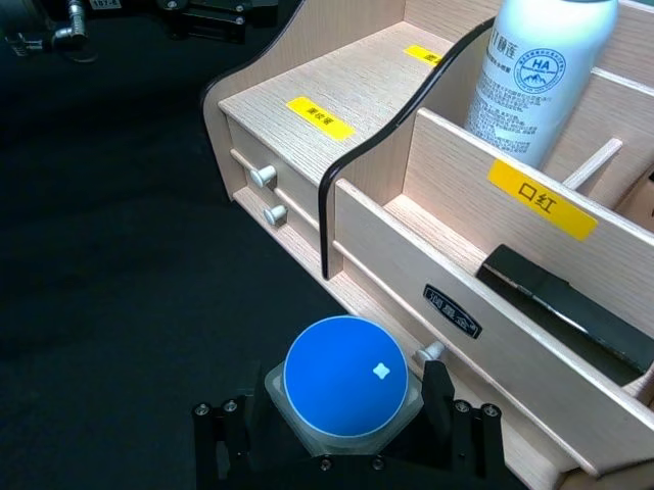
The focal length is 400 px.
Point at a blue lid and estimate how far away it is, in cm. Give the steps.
Location: (345, 377)
Endpoints: (287, 396), (402, 357)
Span in the image = sqrt((402 - 287)**2 + (396 - 357)**2) = 121 px
Physical span ~ 5.2 cm
Depth = focal length * physical span / span in the image = 400 * 5.2 / 121 = 17.2 cm
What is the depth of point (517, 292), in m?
0.187
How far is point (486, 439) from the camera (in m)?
0.122
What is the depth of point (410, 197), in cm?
24.8
